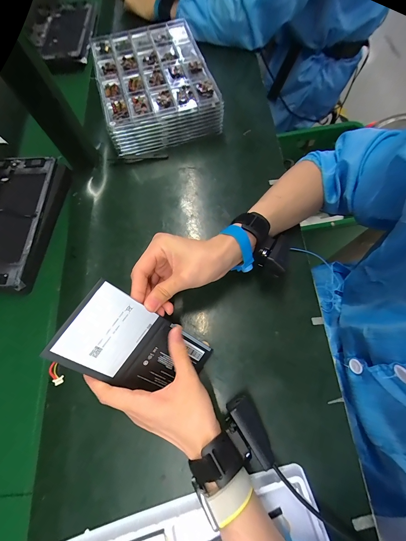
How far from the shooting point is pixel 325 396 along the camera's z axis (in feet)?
1.01

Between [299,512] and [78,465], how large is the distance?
10.27 inches

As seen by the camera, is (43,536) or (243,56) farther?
(243,56)

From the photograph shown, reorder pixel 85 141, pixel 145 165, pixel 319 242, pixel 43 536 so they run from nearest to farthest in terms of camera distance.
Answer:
pixel 43 536 < pixel 85 141 < pixel 145 165 < pixel 319 242

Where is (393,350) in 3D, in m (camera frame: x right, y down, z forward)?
(0.198, 0.083, 0.249)

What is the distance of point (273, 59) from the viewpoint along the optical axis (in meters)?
0.59

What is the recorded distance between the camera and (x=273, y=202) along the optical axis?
0.33 m

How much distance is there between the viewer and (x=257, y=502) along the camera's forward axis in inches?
9.96

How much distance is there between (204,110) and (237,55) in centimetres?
22.2

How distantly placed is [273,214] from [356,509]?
1.188 ft

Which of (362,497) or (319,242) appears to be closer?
(362,497)

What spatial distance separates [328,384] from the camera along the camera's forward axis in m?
0.32

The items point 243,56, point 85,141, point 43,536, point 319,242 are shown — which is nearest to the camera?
point 43,536

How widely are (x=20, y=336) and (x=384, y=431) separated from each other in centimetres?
54.0

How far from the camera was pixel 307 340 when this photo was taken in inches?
13.20

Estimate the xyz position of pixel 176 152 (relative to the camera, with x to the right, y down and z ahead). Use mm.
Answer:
(-53, -233, 471)

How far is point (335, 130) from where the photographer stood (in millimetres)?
646

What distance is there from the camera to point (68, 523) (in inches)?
10.71

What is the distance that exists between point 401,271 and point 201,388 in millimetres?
275

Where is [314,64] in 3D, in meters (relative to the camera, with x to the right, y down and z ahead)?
(0.288, -0.533, 0.620)

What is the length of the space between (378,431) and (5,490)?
0.47 metres

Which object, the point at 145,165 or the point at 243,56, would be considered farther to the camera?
the point at 243,56

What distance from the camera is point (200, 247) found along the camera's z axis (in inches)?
11.10
